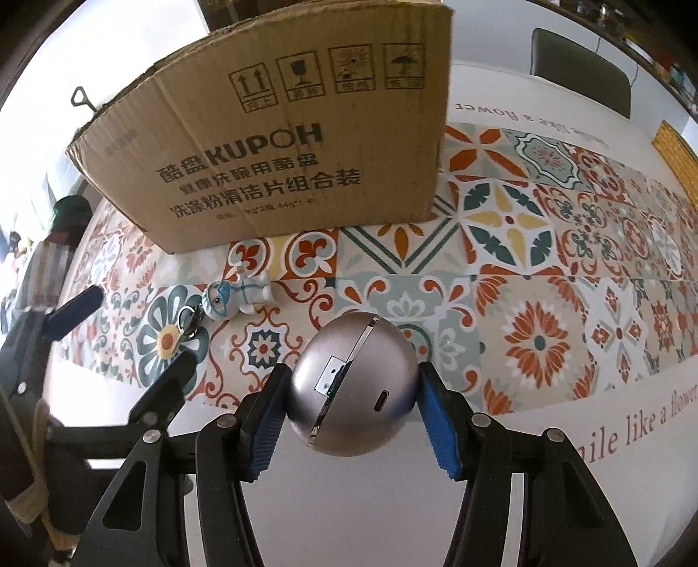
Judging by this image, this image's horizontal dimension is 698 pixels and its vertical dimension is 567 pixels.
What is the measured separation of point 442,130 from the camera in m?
0.112

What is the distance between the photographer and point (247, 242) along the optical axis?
0.664ft

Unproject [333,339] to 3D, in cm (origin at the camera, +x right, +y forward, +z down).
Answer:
(-0.7, 10.0, 1.5)

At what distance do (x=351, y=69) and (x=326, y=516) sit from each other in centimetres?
23.0

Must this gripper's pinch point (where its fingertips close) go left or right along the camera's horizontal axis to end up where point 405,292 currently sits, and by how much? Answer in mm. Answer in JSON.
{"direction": "right", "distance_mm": 33}

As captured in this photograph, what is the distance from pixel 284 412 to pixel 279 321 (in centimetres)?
8.4

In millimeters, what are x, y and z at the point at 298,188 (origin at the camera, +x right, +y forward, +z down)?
(-33, 152, -68)

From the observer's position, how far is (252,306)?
0.166 meters

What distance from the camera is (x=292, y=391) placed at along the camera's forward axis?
97 millimetres

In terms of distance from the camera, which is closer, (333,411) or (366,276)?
(333,411)

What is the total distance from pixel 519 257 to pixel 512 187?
0.078 meters

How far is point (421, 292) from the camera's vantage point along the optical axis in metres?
0.169

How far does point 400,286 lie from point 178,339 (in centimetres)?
16.9

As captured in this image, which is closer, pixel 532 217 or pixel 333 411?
pixel 333 411

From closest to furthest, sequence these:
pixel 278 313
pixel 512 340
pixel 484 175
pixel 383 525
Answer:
pixel 383 525 < pixel 512 340 < pixel 278 313 < pixel 484 175

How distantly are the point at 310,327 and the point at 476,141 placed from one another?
0.248m

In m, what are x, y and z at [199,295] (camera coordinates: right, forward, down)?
(-0.122, 0.190, -0.003)

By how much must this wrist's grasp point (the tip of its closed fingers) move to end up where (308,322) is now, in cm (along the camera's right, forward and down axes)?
(-2.9, 4.1, -2.2)

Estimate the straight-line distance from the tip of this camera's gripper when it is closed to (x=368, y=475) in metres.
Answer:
0.064

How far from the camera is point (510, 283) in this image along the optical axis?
163 mm

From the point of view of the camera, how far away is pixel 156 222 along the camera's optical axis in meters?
0.161

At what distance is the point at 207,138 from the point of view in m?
0.106

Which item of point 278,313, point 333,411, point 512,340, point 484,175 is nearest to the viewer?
point 333,411

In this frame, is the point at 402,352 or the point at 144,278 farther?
the point at 144,278

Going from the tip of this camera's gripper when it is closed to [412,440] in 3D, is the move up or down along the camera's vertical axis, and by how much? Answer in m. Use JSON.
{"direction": "down", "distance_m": 0.043}

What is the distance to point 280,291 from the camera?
18.1 cm

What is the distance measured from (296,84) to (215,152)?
0.194 ft
